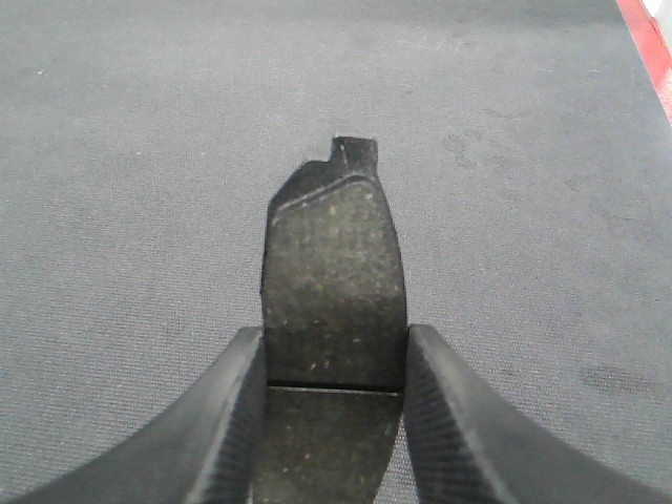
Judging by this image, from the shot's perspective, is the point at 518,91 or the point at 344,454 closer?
the point at 344,454

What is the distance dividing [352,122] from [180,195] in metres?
0.167

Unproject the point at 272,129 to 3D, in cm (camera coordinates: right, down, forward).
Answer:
(-5.6, -9.6, 46.9)

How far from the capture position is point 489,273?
14.34 inches

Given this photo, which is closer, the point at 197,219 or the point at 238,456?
the point at 238,456

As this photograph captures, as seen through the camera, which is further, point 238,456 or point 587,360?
point 587,360

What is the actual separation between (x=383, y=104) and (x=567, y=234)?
0.205 meters

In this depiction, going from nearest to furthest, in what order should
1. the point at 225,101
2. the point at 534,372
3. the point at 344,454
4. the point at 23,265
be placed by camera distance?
the point at 344,454
the point at 534,372
the point at 23,265
the point at 225,101

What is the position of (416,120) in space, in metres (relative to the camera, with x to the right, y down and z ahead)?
(0.074, -0.105, 0.474)

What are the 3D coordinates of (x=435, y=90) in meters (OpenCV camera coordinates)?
(0.097, -0.140, 0.503)

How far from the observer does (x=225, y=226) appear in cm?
39.5

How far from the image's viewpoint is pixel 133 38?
572mm

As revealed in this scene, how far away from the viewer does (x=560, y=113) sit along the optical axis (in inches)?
18.68

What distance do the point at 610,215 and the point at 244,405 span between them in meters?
0.377

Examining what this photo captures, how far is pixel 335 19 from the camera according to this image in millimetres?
593

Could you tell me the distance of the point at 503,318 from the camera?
34.1 cm

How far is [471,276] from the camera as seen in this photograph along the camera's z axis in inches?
14.27

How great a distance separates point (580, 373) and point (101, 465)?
0.310 m

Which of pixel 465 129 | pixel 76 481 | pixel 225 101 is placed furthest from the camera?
pixel 225 101

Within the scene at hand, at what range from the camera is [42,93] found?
508 millimetres

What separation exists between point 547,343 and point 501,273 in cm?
5.7

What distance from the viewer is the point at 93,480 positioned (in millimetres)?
66

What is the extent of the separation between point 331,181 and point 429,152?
0.335 m
